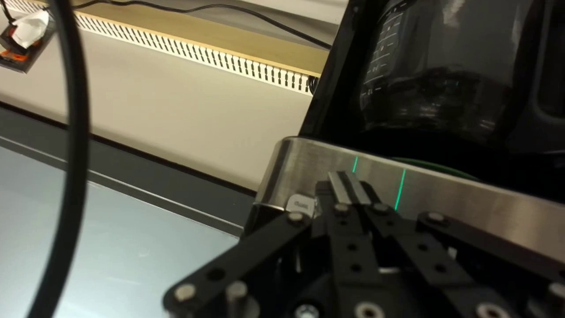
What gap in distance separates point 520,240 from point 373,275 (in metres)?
0.107

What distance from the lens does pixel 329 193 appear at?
0.506 feet

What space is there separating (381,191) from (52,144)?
2.146 feet

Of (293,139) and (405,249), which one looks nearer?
(405,249)

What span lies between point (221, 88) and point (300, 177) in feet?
1.598

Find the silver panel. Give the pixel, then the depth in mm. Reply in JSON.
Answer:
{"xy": [446, 194], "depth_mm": 162}

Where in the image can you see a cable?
(75,132)

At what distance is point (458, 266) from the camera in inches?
3.56

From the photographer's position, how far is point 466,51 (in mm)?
211

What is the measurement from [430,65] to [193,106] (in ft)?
1.634

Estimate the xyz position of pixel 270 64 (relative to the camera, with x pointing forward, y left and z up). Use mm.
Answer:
(566, 23, 167)

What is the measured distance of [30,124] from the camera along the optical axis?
63.6cm

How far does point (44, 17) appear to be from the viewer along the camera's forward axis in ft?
2.294

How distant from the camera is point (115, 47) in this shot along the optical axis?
0.693m

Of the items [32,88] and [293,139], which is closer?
[293,139]

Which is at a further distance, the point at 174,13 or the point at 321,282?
the point at 174,13

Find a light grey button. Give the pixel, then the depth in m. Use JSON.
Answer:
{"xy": [302, 203], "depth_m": 0.188}

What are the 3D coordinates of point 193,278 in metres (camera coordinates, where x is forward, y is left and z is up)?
(0.091, 0.025, -0.033)

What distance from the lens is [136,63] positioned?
0.676 m

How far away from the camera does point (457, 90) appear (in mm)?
206
